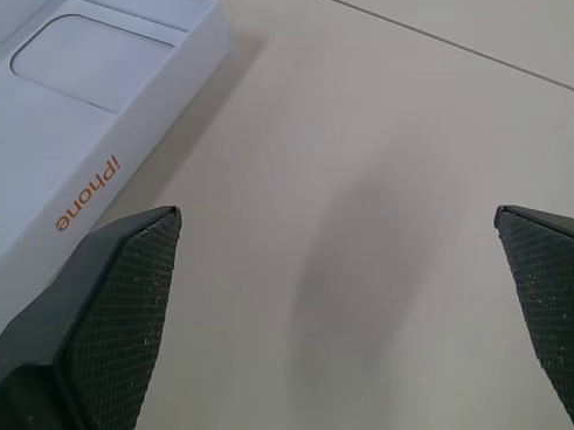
Question: Out of the spot at (111, 428) and the spot at (299, 92), which one is the farther away?
Answer: The spot at (299, 92) is the more distant one.

Question: The spot at (304, 214) or the spot at (126, 310), which one's closer?
Answer: Should be the spot at (126, 310).

Question: How far from the camera would you say the spot at (101, 101) is?
Answer: About 22.4 cm.

Question: Answer this for the image: the spot at (138, 303) closer to the camera than the spot at (304, 249)? (Y/N)
Answer: Y

